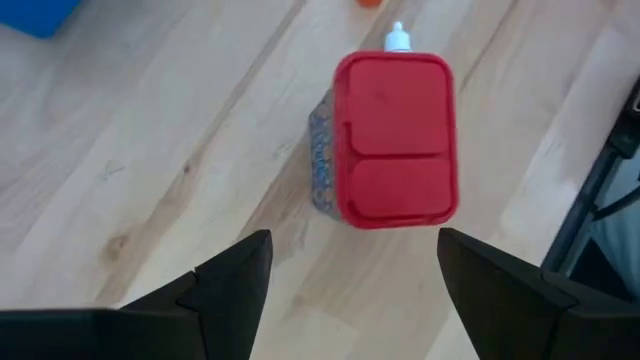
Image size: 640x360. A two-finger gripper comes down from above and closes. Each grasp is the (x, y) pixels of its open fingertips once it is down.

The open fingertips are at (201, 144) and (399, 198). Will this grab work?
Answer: No

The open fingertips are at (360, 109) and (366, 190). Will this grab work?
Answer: No

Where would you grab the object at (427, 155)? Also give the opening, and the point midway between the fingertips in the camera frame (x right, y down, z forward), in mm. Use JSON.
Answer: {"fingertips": [[269, 130], [459, 150]], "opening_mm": 84, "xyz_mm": [20, -18, 138]}

